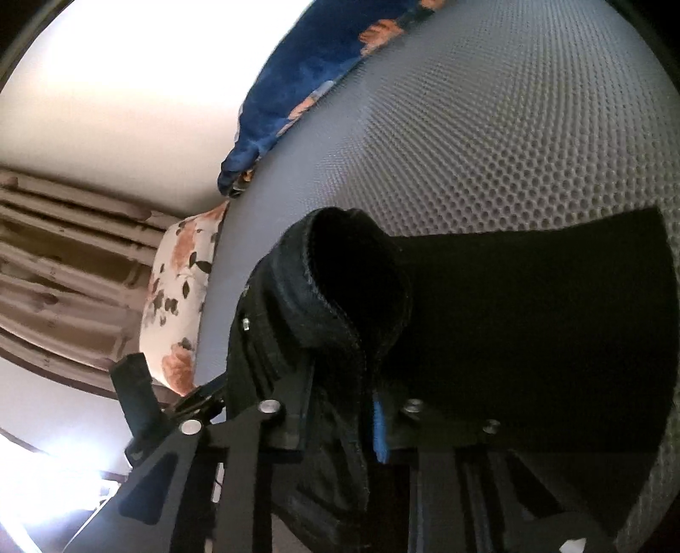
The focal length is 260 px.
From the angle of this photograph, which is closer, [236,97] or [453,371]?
[453,371]

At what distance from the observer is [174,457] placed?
0.053 meters

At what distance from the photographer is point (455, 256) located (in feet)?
0.342

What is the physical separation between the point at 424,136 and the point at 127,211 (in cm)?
123.3

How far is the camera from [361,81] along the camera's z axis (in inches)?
9.68

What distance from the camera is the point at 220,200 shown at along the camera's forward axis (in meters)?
0.889

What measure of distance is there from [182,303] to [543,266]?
815 millimetres

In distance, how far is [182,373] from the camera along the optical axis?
2.085 ft

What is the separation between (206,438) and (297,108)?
1.459ft

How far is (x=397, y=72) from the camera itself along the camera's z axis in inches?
7.43

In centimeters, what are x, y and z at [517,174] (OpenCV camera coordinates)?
(7.7, -5.0, 8.7)

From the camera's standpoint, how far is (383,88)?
0.656 feet

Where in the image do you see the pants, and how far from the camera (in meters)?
(531, 318), 0.075 meters

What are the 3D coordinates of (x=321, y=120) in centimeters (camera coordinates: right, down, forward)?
(-2.6, -23.1, 30.7)

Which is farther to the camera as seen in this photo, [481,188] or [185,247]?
[185,247]

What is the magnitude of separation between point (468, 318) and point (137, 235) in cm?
122.9

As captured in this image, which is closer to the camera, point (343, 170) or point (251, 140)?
point (343, 170)

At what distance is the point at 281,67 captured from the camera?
27.9cm
